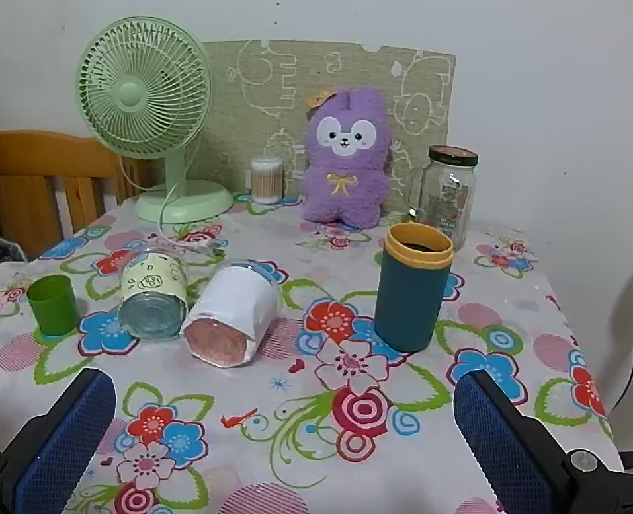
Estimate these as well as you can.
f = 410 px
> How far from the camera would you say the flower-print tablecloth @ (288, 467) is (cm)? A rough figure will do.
26 centimetres
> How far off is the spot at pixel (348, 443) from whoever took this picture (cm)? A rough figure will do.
28 centimetres
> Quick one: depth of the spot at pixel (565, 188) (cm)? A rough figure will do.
63 centimetres
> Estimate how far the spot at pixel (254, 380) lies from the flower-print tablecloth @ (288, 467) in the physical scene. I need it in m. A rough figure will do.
0.09 metres
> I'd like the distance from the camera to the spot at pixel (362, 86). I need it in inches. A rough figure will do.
25 inches
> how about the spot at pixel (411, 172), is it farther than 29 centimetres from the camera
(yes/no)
yes
